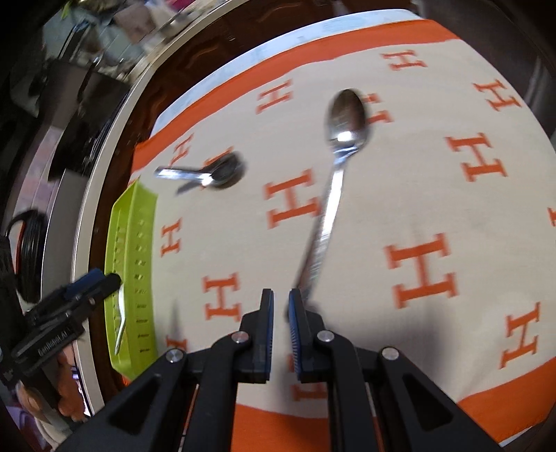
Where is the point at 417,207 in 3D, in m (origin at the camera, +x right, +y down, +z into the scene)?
(0.099, -0.023, 0.129)

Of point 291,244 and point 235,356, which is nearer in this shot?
point 235,356

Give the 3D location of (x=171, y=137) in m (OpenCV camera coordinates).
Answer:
(-0.204, -0.193, 0.334)

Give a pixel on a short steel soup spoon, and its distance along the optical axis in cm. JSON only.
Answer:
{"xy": [222, 170], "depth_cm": 22.0}

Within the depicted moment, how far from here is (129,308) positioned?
218 mm

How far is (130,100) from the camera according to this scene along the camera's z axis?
0.460 metres

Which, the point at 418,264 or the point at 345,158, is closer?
the point at 418,264

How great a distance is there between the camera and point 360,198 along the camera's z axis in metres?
0.151

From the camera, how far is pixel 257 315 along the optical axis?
95 mm

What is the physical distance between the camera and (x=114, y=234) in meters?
0.308

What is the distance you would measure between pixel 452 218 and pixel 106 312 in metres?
0.461

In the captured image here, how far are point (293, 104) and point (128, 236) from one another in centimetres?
27.0

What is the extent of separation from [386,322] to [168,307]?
240mm

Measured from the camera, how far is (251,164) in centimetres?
21.2

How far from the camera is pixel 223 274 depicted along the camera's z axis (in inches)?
7.80

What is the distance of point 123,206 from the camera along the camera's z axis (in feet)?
1.046

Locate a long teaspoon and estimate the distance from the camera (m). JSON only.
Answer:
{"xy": [334, 195], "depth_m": 0.161}

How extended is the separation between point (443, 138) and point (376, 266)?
125 mm

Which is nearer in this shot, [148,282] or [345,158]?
[345,158]
